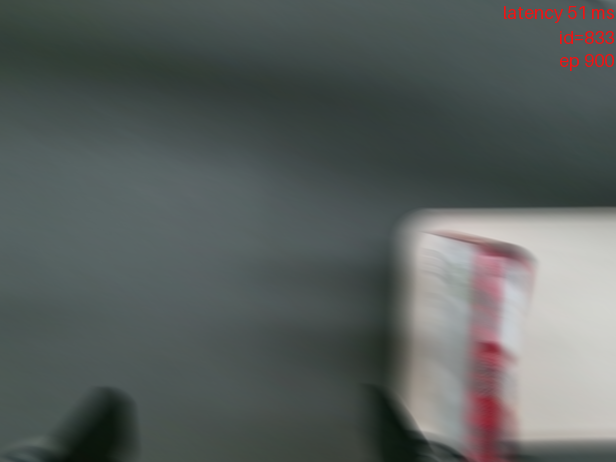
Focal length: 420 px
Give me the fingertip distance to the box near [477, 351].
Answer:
279 millimeters
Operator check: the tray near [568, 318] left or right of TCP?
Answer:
right
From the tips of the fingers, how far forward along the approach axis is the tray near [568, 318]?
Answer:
285 millimeters
